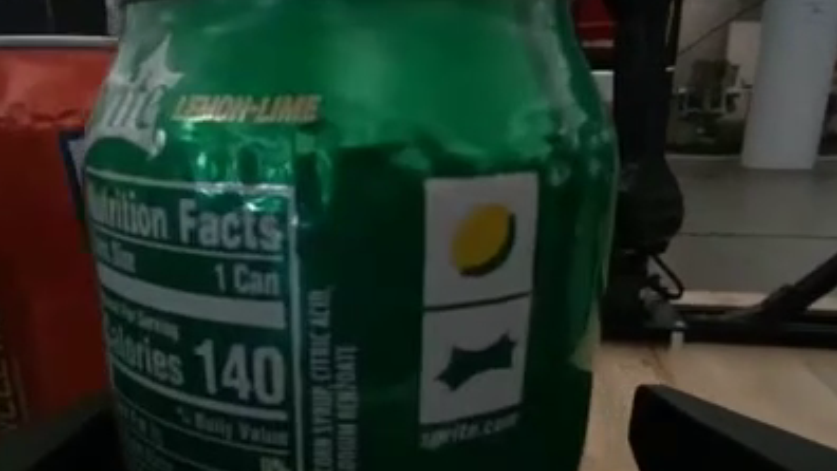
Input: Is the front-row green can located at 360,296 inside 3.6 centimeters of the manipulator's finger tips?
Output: no
